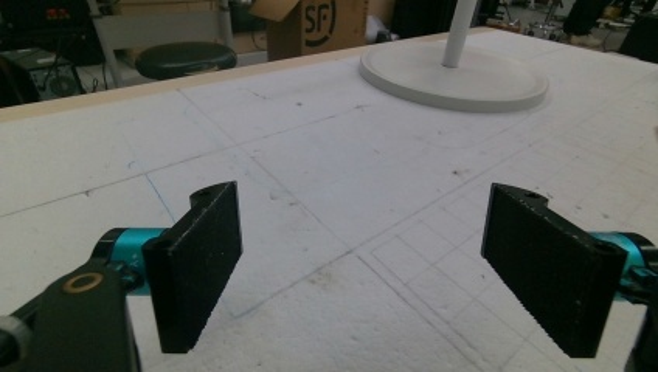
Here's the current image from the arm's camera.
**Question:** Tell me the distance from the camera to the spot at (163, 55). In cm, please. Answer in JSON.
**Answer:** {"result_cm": 107.8}

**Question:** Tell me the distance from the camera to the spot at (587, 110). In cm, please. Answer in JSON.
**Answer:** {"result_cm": 33.2}

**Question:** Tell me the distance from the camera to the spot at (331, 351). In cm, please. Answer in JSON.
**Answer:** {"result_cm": 12.8}

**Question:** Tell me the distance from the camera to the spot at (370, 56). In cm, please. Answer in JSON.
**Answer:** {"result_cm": 40.7}

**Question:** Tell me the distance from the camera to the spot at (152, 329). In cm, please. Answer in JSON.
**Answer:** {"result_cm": 11.7}

